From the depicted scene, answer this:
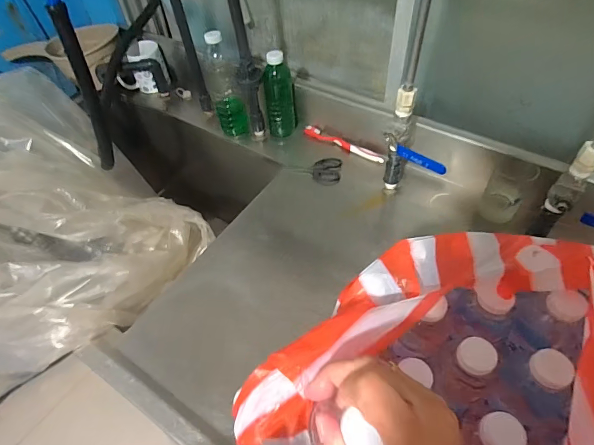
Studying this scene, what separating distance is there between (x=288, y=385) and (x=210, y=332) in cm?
32.4

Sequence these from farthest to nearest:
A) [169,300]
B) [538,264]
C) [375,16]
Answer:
[375,16]
[169,300]
[538,264]

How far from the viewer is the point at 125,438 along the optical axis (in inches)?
52.15

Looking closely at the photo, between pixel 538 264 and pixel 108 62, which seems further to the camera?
pixel 108 62

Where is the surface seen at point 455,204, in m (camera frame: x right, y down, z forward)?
(0.275, -0.031, 0.681)

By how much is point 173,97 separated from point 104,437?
1.16 meters

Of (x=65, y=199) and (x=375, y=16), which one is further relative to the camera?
(x=375, y=16)

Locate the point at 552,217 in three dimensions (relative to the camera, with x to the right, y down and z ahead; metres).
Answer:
(0.382, -0.007, 0.587)

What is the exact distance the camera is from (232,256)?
0.64m

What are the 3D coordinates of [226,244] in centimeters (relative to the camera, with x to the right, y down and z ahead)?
(-11.6, 3.7, 64.7)

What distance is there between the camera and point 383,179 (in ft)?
2.40

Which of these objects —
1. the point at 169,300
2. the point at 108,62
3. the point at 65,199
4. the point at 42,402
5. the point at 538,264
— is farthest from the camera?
the point at 42,402

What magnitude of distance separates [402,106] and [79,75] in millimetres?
499

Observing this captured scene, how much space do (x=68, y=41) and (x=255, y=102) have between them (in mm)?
337

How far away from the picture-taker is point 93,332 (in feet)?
1.94

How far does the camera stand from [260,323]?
0.59m

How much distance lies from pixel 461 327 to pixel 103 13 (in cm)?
122.1

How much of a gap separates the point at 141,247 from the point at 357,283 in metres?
0.45

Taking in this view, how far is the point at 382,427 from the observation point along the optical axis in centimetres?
20.2

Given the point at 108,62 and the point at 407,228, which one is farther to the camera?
the point at 108,62

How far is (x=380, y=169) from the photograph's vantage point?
2.494ft

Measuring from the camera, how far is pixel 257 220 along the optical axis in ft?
2.22

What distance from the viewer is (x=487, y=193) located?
64.7 centimetres
